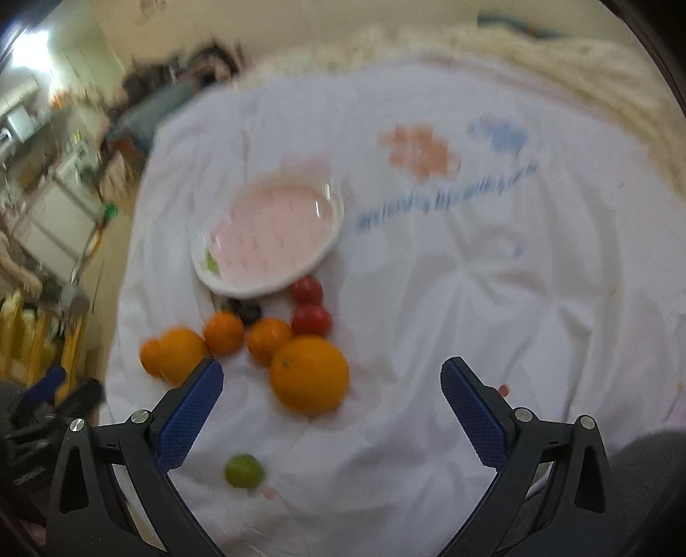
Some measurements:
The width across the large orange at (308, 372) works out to 6 cm.
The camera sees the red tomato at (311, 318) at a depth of 24 cm.
